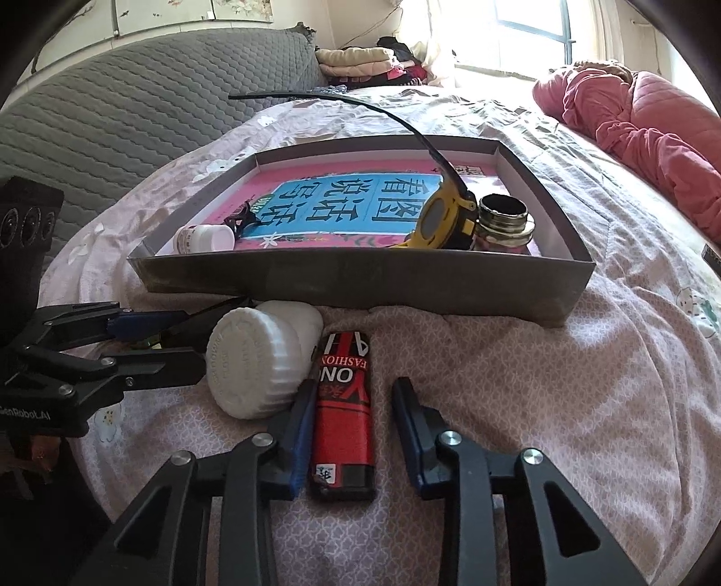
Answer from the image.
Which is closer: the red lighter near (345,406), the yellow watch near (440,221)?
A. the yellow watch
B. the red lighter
B. the red lighter

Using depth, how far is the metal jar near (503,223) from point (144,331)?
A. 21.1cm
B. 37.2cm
A. 21.1cm

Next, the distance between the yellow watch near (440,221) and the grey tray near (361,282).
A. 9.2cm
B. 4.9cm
B. 4.9cm

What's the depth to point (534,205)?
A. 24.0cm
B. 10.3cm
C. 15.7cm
C. 15.7cm

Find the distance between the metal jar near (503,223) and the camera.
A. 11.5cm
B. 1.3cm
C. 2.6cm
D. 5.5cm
A. 11.5cm

